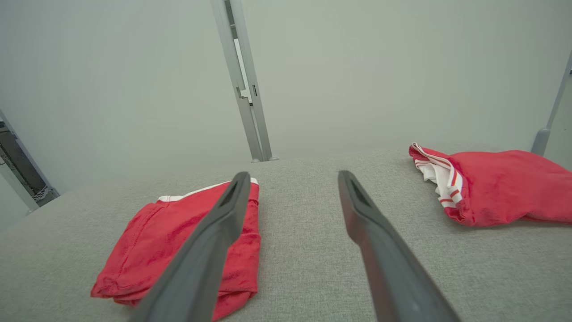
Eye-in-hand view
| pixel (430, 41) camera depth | 24.3in |
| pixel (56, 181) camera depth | 37.9in |
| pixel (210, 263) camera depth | 2.7in |
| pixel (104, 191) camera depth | 19.6in |
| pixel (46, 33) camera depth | 26.9in |
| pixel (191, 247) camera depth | 2.7in |
